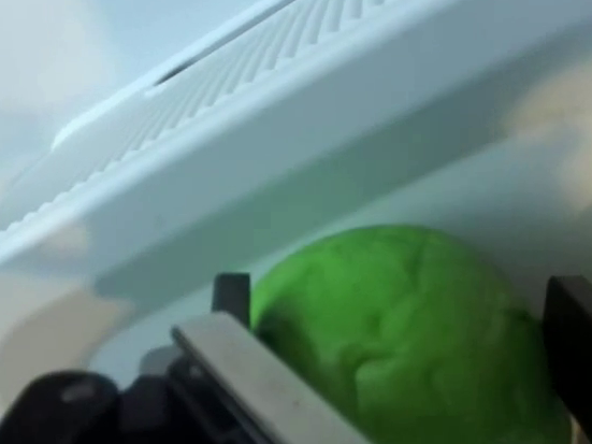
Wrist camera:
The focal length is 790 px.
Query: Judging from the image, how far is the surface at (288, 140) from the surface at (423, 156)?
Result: That's roughly 3.3 centimeters.
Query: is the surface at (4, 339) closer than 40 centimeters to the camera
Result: Yes
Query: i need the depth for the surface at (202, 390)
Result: Approximately 11.4 centimeters.
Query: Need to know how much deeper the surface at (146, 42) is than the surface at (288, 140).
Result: Approximately 16.1 centimeters.
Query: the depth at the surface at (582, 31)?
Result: It's about 17.4 centimeters away.
